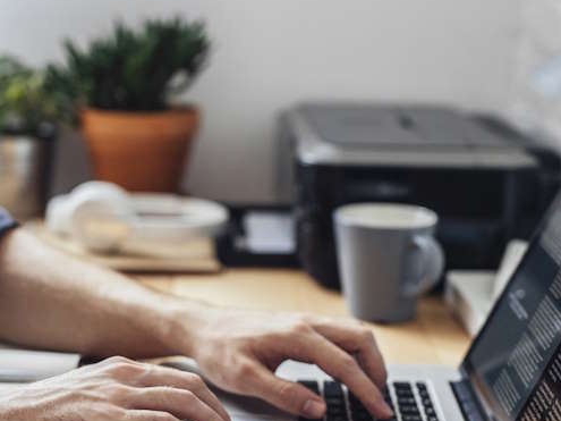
Longest visible extent of the white headphone in centimeters? Roughly is fine. Answer in JSON.
Answer:
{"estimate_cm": 17}
How wide is the headphone ear cup at pixel [100, 216] where the fingers would close on it in centimeters? Roughly is fine. Answer in JSON.
Answer:
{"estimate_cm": 7}
Is the terracotta pot more than 20 cm in width? Answer in JSON.
Answer:
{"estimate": false}
distance from camera to the headphone ear cup at pixel [100, 216] in centimeters? Roughly is fine. Answer in JSON.
Answer:
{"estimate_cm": 160}
